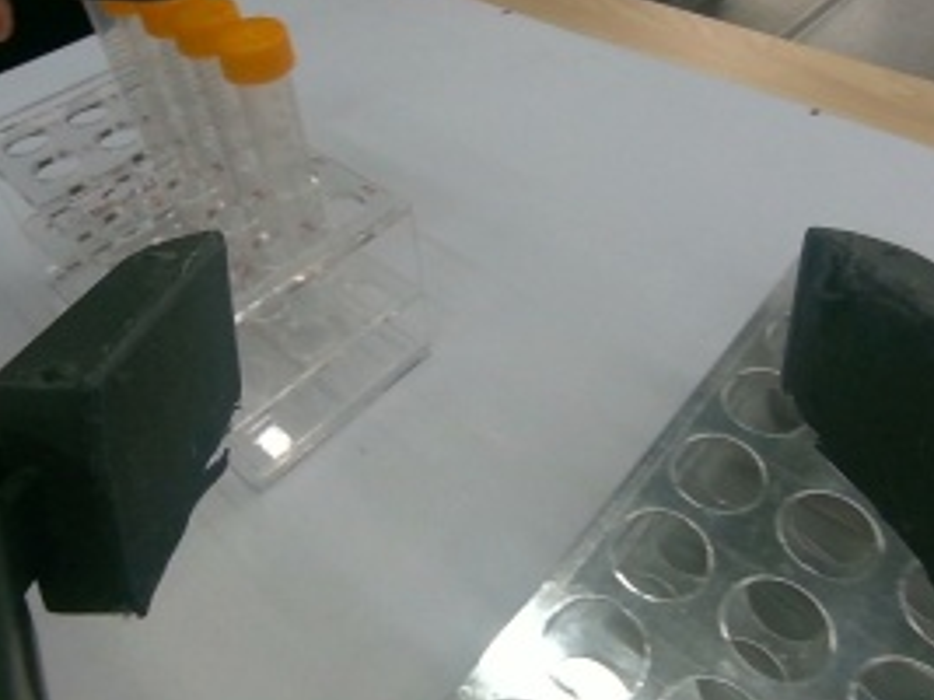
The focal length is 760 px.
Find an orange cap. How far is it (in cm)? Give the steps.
Pixel: (253, 43)
Endpoints: (222, 50), (292, 50)
Apparent size = 292 - 222 = 70 px
Actual size ~ 1.9 cm
Depth = focal length * actual size / apparent size = 760 * 1.9 / 70 = 20.6 cm
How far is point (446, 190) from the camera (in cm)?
35.4
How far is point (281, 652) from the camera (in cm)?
20.9
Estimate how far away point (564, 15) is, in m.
0.52
